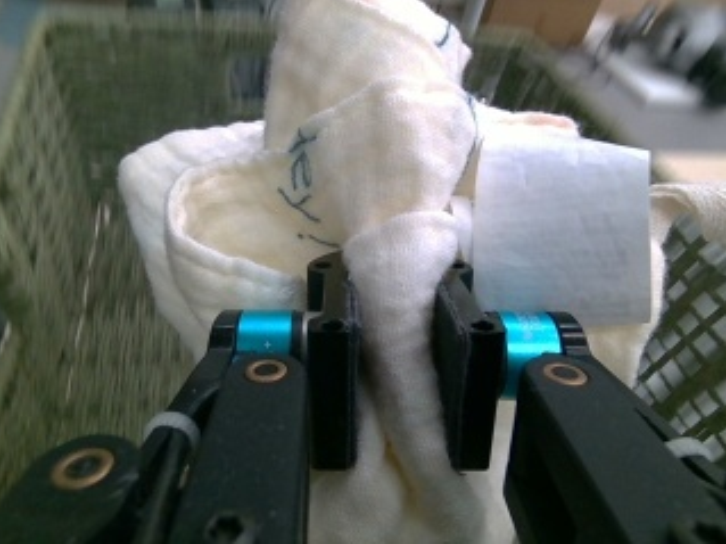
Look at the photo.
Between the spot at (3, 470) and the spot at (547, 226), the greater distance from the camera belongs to the spot at (3, 470).
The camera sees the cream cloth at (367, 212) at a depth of 9.8 cm.
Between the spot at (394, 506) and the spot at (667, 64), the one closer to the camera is the spot at (394, 506).
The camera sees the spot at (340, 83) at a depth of 11.0 cm.
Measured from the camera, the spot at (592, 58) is 228.4 cm away.
